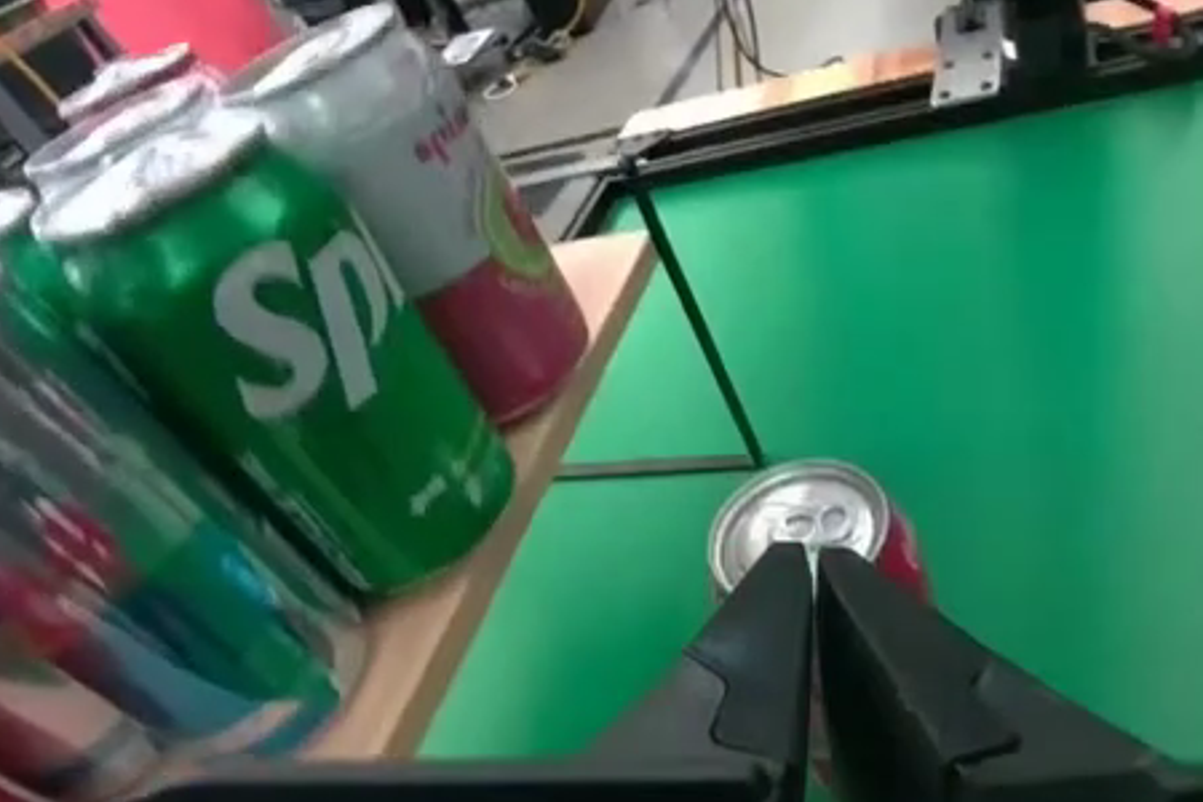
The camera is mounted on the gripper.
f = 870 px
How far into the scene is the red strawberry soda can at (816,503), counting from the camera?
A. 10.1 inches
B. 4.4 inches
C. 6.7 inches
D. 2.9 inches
A
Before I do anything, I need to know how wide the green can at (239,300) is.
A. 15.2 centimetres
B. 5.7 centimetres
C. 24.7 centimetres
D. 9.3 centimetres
B
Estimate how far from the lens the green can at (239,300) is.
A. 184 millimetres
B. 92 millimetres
A
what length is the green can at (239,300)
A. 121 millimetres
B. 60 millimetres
A
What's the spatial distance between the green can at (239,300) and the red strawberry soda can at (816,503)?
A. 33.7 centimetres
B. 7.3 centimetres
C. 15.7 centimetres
C
